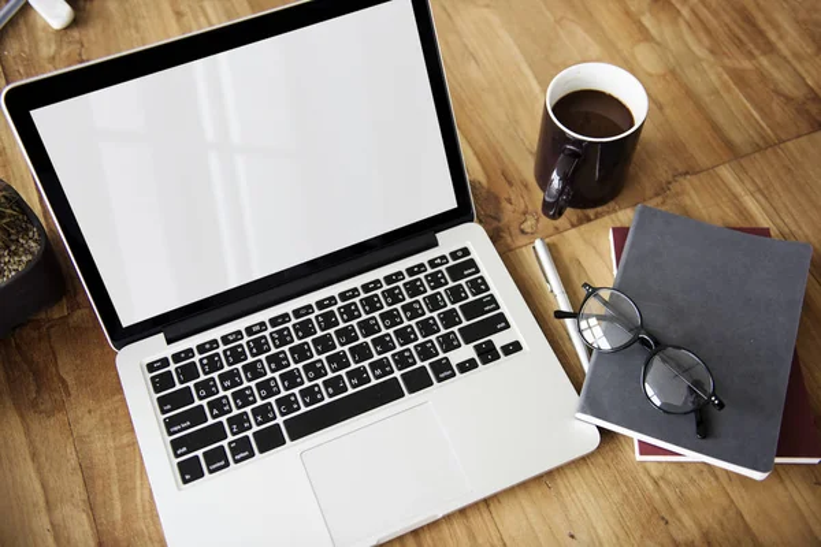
<question>What distance separates the coffee mug at column 587, row 136 from the point at column 620, row 387, in mm? Number only.</question>
<answer>201</answer>
<question>Any idea how far the gray notebook at column 713, row 326 is from the white pen at column 560, row 298, in mm? Number only.</question>
<answer>117</answer>
<question>Checking: how far is the laptop keyboard from my camera right now, in mm? Number only.</question>
<answer>913</answer>
<question>Where along the depth axis is the white pen at column 560, row 298, counting from the camera, in mm? Number only.</question>
<answer>955</answer>
<question>How far away from the viewer does the spacebar key at column 344, row 409 sit, in mm? Number only.</question>
<answer>900</answer>
<question>does the eyeglasses at column 662, row 363 exceed 500 millimeters in distance from the camera</question>
<answer>Yes.</answer>
<question>Please tell me the depth of the point at column 142, row 133 as seen from the camera. I need it in mm. Number only.</question>
<answer>858</answer>
<question>Depth estimate for the gray notebook at column 713, row 326, please. I need it in mm. Number only.</question>
<answer>920</answer>
